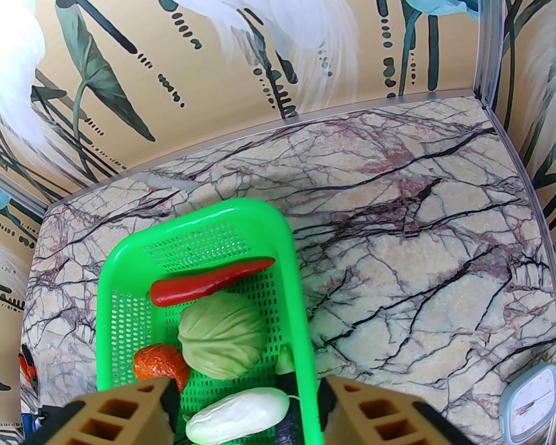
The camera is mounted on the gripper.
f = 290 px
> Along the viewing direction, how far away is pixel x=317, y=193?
It's roughly 15.7 in from the lens.
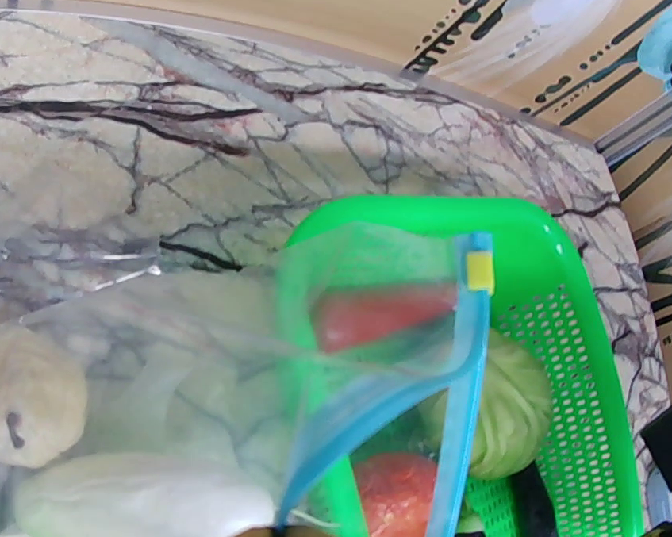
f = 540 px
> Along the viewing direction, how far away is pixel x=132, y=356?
It's roughly 11.0 in from the lens.
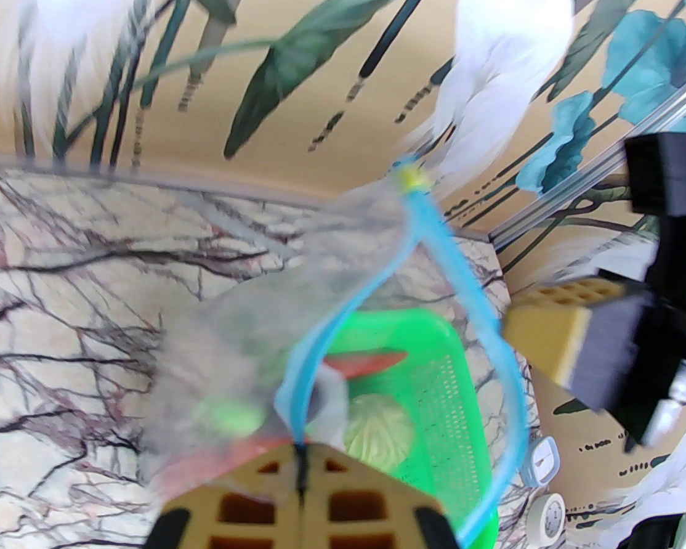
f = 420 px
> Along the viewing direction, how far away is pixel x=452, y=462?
It's roughly 20.0 in from the lens.
